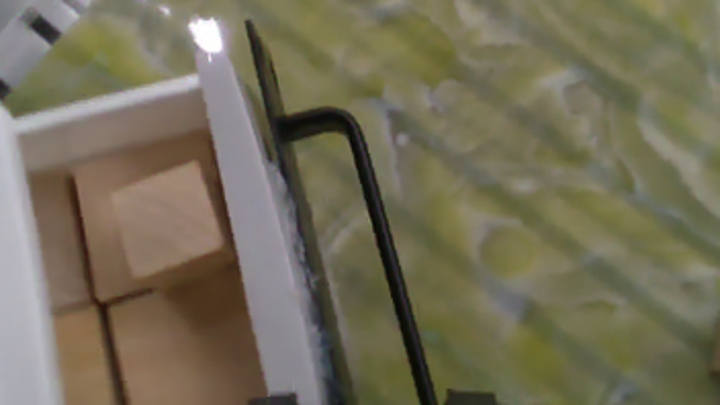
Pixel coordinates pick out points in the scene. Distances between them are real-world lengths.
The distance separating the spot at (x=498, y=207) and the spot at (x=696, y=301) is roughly 10.6 centimetres.
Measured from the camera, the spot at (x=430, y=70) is 49.1 centimetres away.
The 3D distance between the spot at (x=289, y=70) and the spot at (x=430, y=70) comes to 7.9 centimetres.
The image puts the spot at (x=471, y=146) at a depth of 48.2 centimetres.
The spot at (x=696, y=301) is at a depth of 44.9 centimetres.
